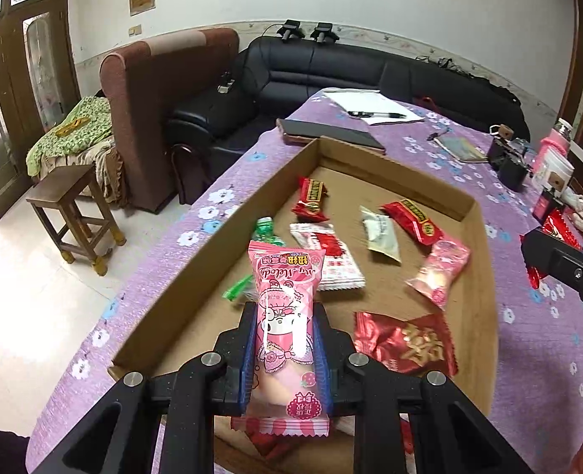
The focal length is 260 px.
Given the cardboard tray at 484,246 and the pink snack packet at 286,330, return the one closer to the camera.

the pink snack packet

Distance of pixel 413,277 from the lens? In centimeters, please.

20.0 centimeters

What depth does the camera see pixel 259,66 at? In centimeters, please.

126.6 centimeters

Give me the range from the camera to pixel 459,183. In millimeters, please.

328 millimeters

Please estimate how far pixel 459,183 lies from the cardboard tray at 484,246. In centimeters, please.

17.9 centimeters

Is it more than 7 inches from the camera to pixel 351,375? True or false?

false

